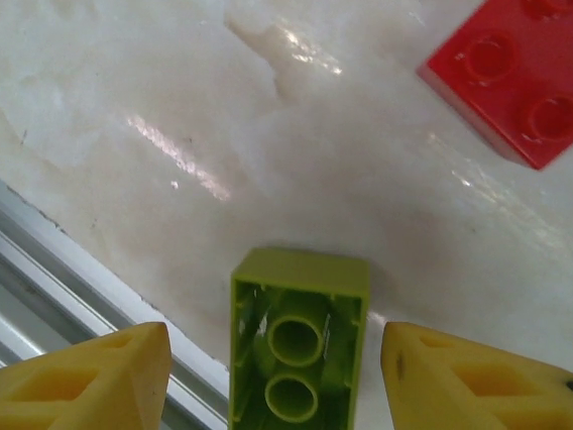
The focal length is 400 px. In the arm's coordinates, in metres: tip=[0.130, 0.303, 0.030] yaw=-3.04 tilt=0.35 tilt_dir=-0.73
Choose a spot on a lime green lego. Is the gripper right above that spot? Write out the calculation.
Lime green lego: pixel (299, 308)
Going straight down, the gripper lands at: (279, 334)
Offset right in the picture ≈ 0.005 m
Offset up in the picture ≈ 0.008 m
Picture right, in the arm's axes = (cos(yaw), sin(yaw)) = (cos(-3.04), sin(-3.04)) = (-0.995, -0.101)
Picture up, in the arm's axes = (-sin(yaw), cos(yaw)) = (0.101, -0.995)
Move = offset right × picture right + offset up × picture up = 0.005 × (-0.995, -0.101) + 0.008 × (0.101, -0.995) = (-0.004, -0.008) m
Goal = tip + move = (0.130, 0.303) + (-0.004, -0.008) = (0.126, 0.295) m
Distance to move = √((-0.004)² + (-0.008)²) = 0.009 m
Lined up (within 0.02 m)? 0.009 < 0.02, so yes
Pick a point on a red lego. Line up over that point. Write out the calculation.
Red lego: pixel (517, 71)
Going straight down, the gripper lands at: (279, 334)
Offset right in the picture ≈ 0.046 m
Offset up in the picture ≈ 0.061 m
Picture right, in the arm's axes = (cos(yaw), sin(yaw)) = (cos(-3.04), sin(-3.04)) = (-0.995, -0.101)
Picture up, in the arm's axes = (-sin(yaw), cos(yaw)) = (0.101, -0.995)
Move = offset right × picture right + offset up × picture up = 0.046 × (-0.995, -0.101) + 0.061 × (0.101, -0.995) = (-0.040, -0.065) m
Goal = tip + move = (0.130, 0.303) + (-0.040, -0.065) = (0.090, 0.238) m
Distance to move = √((-0.040)² + (-0.065)²) = 0.076 m
Lined up already (within 0.02 m)? 0.076 ≥ 0.02, so no
